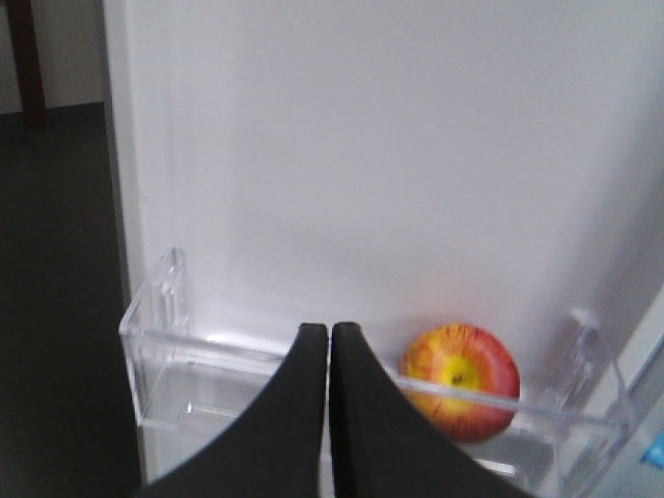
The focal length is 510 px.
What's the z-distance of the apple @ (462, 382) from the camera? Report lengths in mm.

316 millimeters

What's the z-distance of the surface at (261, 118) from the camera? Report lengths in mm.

300 millimeters

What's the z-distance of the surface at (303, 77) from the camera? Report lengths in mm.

285 millimeters

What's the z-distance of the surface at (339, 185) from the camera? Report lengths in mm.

314 millimeters

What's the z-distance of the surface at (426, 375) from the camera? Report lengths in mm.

318 millimeters

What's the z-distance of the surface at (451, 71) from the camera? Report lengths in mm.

277 millimeters

